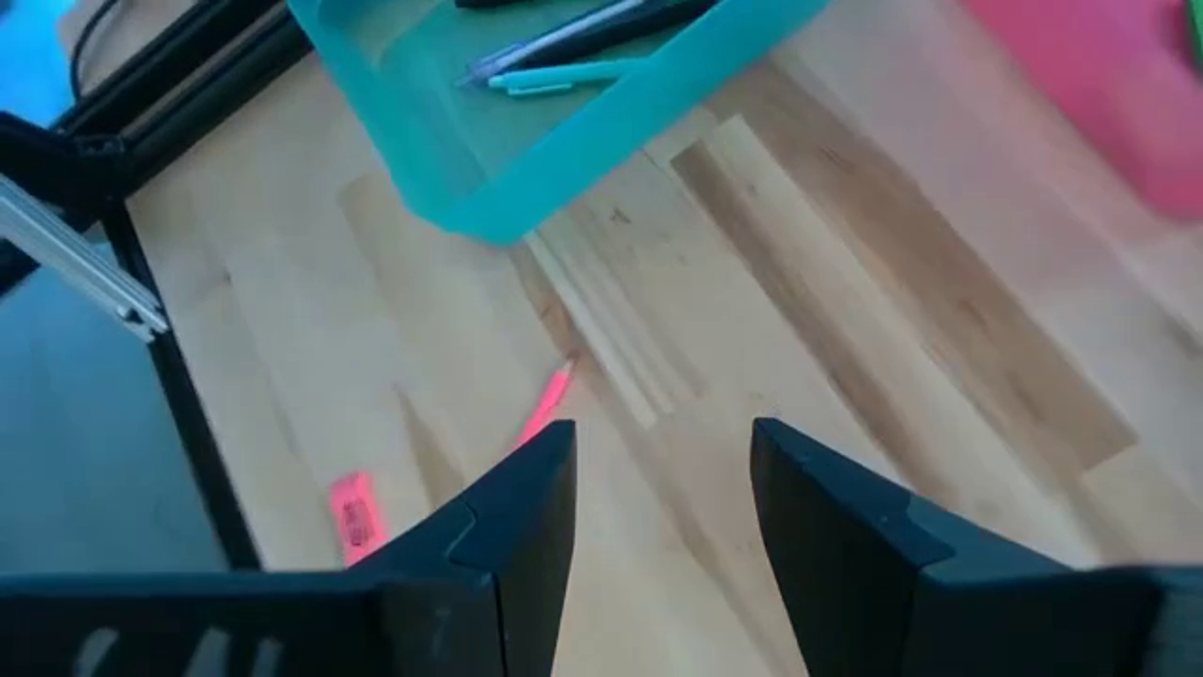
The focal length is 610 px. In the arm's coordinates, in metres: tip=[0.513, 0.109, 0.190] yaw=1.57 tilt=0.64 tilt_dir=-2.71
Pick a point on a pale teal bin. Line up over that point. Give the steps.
Pale teal bin: pixel (465, 166)
Going straight down, the gripper lands at: (757, 462)
Offset right in the picture: about -0.158 m
Offset up in the picture: about 0.171 m
Picture right, in the arm's axes = (cos(yaw), sin(yaw)) = (cos(1.57), sin(1.57)) = (0.001, 1.000)
Picture up, in the arm's axes = (-sin(yaw), cos(yaw)) = (-1.000, 0.001)
Move = offset right * picture right + offset up * picture up = -0.158 * (0.001, 1.000) + 0.171 * (-1.000, 0.001) = (-0.171, -0.158) m
Target = tip + move = (0.513, 0.109) + (-0.171, -0.158) = (0.342, -0.049) m
Distance to move = sqrt((-0.171)^2 + (-0.158)^2) = 0.233 m
Lined up before the move (within 0.02 m)? 0.233 >= 0.02, so no
